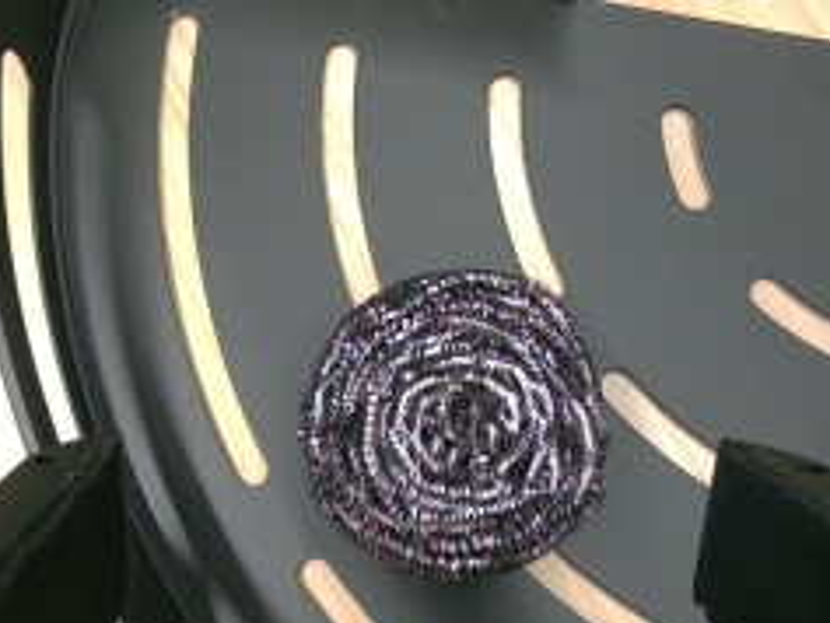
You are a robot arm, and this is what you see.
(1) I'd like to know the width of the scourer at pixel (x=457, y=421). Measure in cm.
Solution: I'd put it at 5 centimeters.
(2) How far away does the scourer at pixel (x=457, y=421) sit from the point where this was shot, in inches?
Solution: That's 5 inches.
